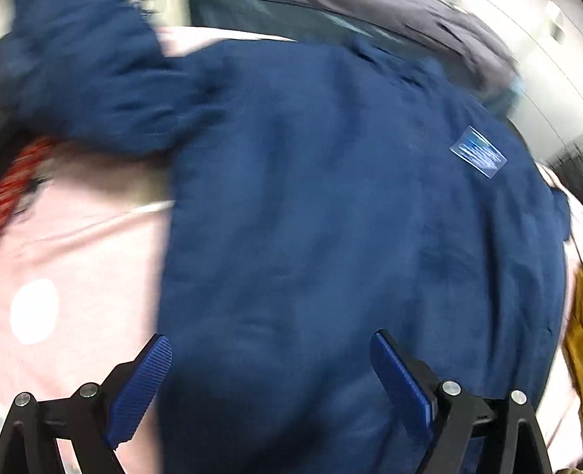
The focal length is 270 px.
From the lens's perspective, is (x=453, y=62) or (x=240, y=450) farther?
(x=453, y=62)

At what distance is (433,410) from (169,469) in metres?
0.212

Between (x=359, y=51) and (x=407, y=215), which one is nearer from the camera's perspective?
(x=407, y=215)

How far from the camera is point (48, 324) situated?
16.9 cm

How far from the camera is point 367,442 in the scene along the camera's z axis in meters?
0.161

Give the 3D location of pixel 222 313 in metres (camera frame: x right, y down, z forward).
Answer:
(-0.049, 0.055, 0.184)

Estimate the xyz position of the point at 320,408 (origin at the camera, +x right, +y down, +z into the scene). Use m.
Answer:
(0.023, 0.123, 0.166)

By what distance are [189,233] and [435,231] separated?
0.747 feet

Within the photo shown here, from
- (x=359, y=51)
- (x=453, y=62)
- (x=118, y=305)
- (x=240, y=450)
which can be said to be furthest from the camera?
(x=453, y=62)

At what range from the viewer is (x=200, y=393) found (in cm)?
16.2

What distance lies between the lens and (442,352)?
19.1 cm

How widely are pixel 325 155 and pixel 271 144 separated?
51mm

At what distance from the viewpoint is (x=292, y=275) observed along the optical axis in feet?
0.648

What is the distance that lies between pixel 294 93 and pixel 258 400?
30.0cm

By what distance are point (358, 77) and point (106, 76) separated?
0.308 m

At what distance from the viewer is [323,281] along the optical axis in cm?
19.9

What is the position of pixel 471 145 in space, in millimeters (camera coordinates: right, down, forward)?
(255, -133, 303)

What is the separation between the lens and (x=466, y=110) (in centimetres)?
33.6

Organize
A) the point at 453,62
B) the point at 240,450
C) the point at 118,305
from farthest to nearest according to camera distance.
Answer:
the point at 453,62 → the point at 118,305 → the point at 240,450

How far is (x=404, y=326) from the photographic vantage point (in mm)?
197

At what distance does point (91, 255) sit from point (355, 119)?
12.33 inches

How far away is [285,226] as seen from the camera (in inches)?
8.30
